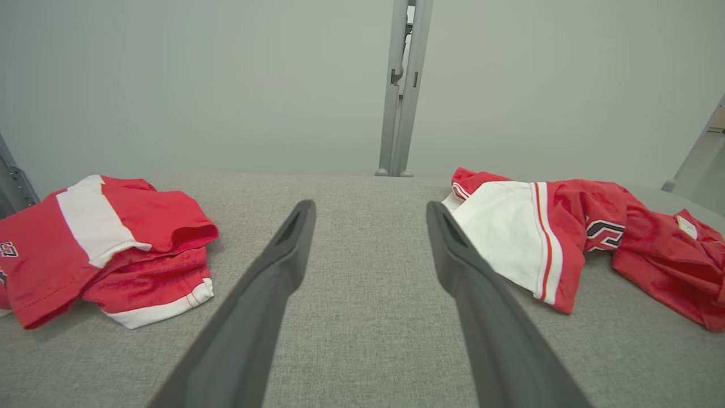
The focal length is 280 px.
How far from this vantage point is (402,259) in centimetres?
27.8

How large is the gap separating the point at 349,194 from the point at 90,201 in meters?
0.29

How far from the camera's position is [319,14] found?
588 millimetres

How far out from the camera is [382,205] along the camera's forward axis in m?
0.36

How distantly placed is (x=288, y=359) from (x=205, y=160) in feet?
2.24

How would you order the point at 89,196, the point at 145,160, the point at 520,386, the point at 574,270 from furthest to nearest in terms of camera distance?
1. the point at 145,160
2. the point at 89,196
3. the point at 574,270
4. the point at 520,386

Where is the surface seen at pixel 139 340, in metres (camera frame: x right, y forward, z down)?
(-0.163, 0.194, 0.108)

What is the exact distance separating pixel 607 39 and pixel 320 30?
2.265 ft

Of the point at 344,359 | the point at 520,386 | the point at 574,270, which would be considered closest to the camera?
the point at 520,386

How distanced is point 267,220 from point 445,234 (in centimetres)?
27.0

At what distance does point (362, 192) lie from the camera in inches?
15.69

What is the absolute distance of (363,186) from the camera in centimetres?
41.7

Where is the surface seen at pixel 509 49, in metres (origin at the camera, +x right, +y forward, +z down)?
(0.346, 0.641, -0.339)

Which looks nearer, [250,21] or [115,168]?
[250,21]

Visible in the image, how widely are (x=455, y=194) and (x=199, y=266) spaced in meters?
0.31

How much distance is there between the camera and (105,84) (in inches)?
24.25

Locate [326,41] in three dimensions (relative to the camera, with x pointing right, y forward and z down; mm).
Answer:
(-80, 615, -340)

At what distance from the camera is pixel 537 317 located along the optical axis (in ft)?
0.75

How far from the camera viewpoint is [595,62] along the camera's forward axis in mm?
668

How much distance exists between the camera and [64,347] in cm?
18.4

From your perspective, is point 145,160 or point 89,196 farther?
point 145,160

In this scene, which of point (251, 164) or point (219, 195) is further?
point (251, 164)

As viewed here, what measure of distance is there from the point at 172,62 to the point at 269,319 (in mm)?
750
